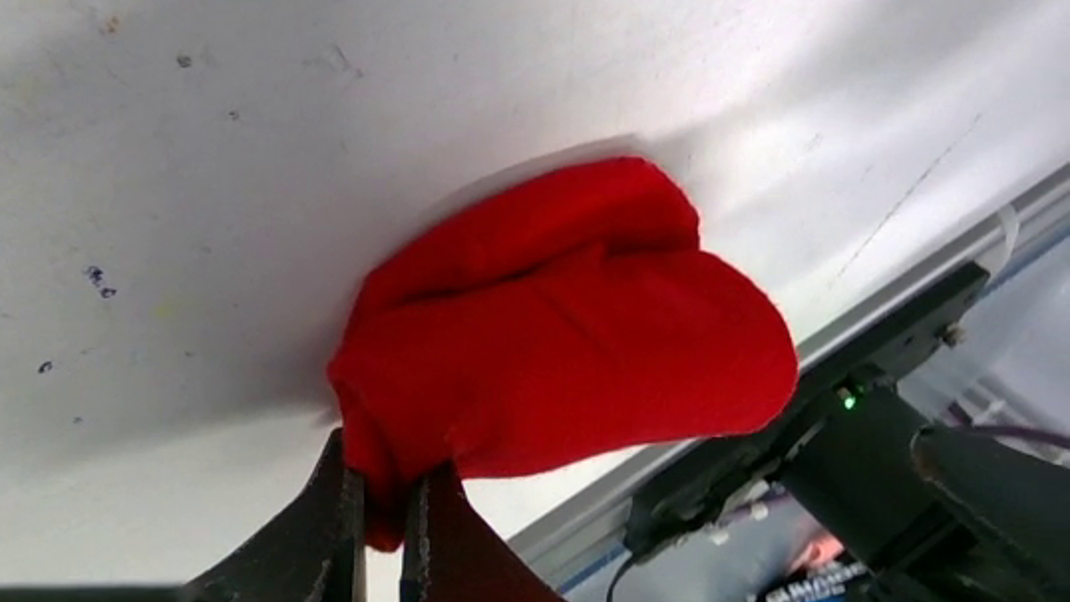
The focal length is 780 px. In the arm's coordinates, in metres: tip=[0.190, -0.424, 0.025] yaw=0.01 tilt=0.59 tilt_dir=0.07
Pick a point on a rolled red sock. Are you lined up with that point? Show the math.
Rolled red sock: pixel (563, 344)
Where the gripper would land: (355, 392)
Offset right in the picture ≈ 0.025 m
Offset up in the picture ≈ 0.027 m
Picture right, in the arm's axes = (cos(yaw), sin(yaw)) = (cos(0.01), sin(0.01)) = (1.000, 0.010)
Picture up, in the arm's axes = (-sin(yaw), cos(yaw)) = (-0.010, 1.000)
Move = offset right · picture right + offset up · picture up = 0.025 · (1.000, 0.010) + 0.027 · (-0.010, 1.000) = (0.025, 0.027) m
Goal = tip + move = (0.190, -0.424) + (0.025, 0.027) = (0.215, -0.397) m
Distance to move = √(0.025² + 0.027²) = 0.037 m
Lined up (within 0.02 m)? 0.037 ≥ 0.02, so no
